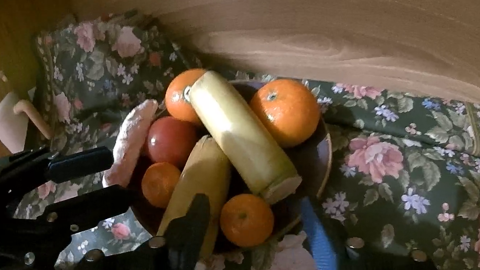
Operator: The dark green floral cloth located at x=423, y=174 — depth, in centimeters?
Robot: 16.2 centimeters
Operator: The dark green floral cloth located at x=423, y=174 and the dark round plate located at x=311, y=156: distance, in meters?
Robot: 0.112 meters
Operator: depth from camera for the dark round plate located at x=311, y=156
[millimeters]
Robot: 182 millimeters
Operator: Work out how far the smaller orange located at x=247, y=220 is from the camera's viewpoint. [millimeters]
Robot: 126 millimeters
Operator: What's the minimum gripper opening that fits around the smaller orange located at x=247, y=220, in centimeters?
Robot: 3.3 centimeters
